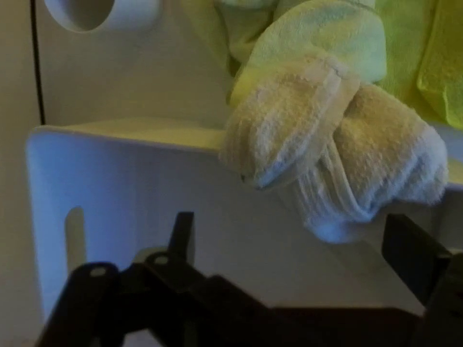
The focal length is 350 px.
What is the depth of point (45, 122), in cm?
51.1
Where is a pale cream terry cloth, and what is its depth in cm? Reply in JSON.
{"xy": [328, 143], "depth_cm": 22.6}
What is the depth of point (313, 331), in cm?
8.6
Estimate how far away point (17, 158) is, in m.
0.549
